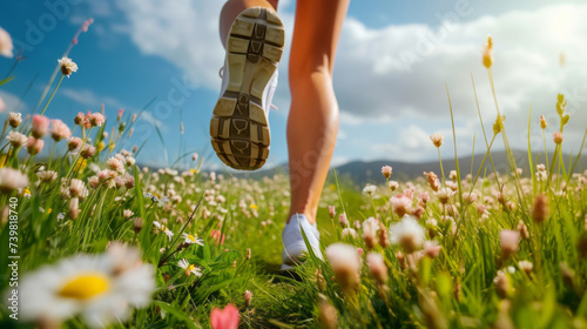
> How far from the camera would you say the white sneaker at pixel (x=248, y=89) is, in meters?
Relative to the camera, the white sneaker at pixel (x=248, y=89) sits at a depth of 0.732 m.
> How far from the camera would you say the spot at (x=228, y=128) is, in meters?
Relative to the camera, the spot at (x=228, y=128) sits at a depth of 0.728 m.
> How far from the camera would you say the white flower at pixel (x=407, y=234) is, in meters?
Relative to the camera, the white flower at pixel (x=407, y=234) sits at a depth of 0.310 m.
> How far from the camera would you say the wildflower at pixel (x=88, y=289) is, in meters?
Relative to the camera, the wildflower at pixel (x=88, y=289) sits at a depth of 0.221 m.
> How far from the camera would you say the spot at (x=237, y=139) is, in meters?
Relative to the camera, the spot at (x=237, y=139) sits at a depth of 0.740 m.
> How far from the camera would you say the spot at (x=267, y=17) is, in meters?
Relative to the camera, the spot at (x=267, y=17) sits at a depth of 0.718 m.
